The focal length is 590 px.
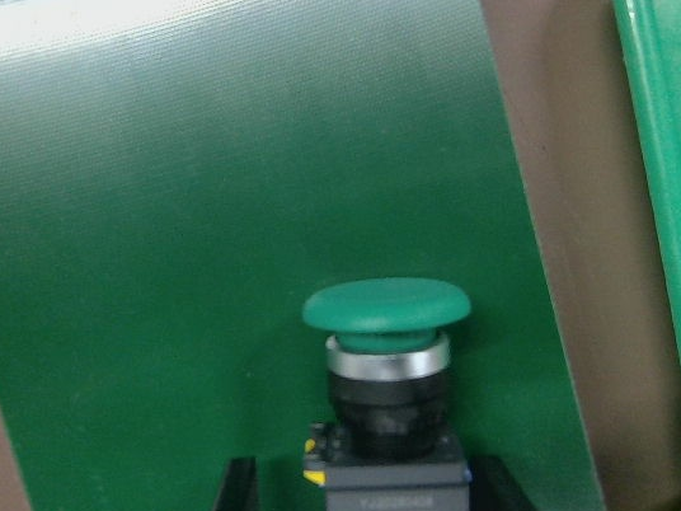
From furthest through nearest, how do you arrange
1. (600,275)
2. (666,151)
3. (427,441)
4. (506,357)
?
(600,275) > (666,151) > (506,357) > (427,441)

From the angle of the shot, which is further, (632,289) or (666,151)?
(632,289)

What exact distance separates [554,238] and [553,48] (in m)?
0.07

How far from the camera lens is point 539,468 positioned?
6.20 inches

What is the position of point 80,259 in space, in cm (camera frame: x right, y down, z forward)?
(-6.8, 0.1, 15.2)

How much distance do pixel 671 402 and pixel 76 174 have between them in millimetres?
219

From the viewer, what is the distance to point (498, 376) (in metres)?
0.16

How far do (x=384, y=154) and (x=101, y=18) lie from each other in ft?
0.26

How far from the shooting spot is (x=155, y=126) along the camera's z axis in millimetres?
152

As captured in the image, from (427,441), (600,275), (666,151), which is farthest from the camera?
(600,275)

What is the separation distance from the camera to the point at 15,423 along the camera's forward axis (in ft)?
0.50

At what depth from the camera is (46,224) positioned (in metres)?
0.15

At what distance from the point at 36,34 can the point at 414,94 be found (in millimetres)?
98

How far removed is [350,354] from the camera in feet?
0.44

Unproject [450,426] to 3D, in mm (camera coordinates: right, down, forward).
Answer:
(28, 43, 149)

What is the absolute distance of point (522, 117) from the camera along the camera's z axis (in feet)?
0.72

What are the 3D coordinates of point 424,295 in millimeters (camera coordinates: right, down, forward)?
(20, 10, 141)

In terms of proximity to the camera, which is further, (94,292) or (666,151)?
(666,151)

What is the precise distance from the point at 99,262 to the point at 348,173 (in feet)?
0.23

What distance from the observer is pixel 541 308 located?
6.13 inches

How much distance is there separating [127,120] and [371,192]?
66mm

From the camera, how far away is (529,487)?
0.16 meters
